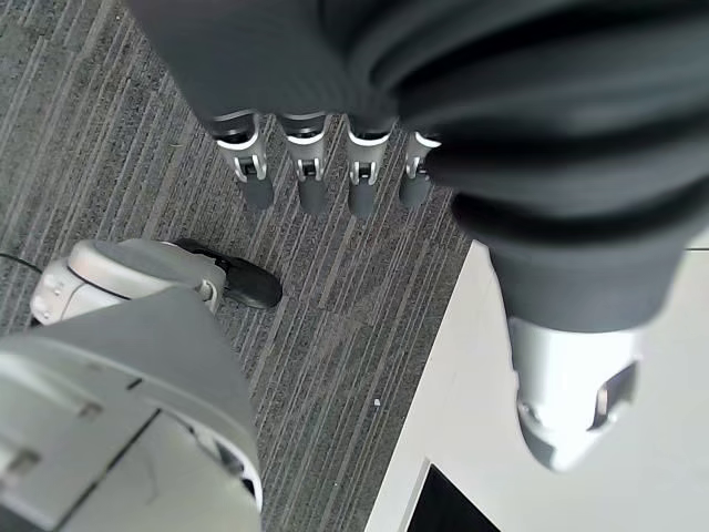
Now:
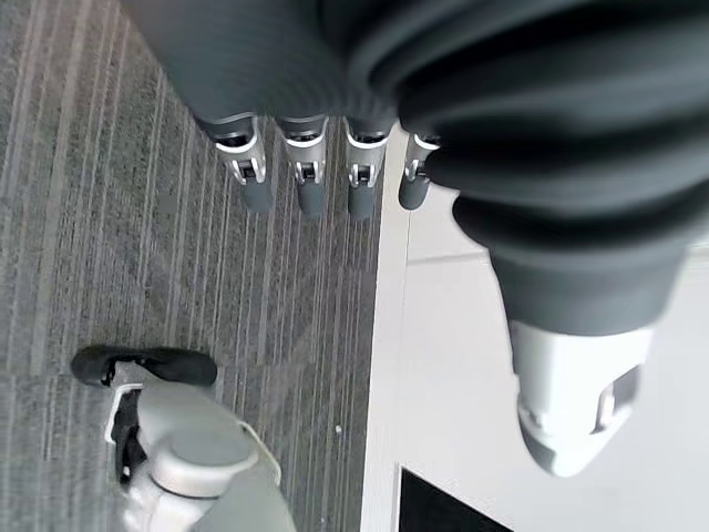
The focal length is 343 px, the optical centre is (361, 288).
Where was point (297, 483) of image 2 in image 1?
[322, 436]
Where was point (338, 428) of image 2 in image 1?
[377, 401]
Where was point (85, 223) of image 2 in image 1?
hidden
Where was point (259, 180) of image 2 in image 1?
on the gripper
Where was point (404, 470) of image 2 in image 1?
[433, 468]
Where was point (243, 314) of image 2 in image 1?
[319, 253]
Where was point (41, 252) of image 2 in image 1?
[175, 146]
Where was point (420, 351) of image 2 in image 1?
[486, 348]
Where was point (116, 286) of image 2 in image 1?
[223, 193]
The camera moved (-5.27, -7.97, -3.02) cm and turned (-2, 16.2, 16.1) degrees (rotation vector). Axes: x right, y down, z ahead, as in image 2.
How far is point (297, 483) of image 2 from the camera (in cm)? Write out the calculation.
In image 1: (322, 436)
Lens distortion: small
Corrected for the turn = (322, 436) rotated by (2, -16.2, -16.1) degrees = (265, 449)
Parallax in y = 449 - 483 = -34 px
Pixels from centre = 449 - 288 = 161 px
Depth = (focal length × move down - pixels from centre × move ahead) / parallax = (343 × (-7.97) - 161 × (-3.02)) / (-34) = (-2733.71 - (-486.22)) / (-34) = -2247.49 / (-34) = 66.1 cm
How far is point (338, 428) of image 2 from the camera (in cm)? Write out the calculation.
In image 1: (377, 401)
Lens distortion: small
Corrected for the turn = (377, 401) rotated by (2, -16.2, -16.1) degrees = (310, 394)
Parallax in y = 394 - 428 = -34 px
Pixels from centre = 394 - 288 = 106 px
Depth = (focal length × move down - pixels from centre × move ahead) / parallax = (343 × (-7.97) - 106 × (-3.02)) / (-34) = (-2733.71 - (-320.12)) / (-34) = -2413.59 / (-34) = 71.0 cm
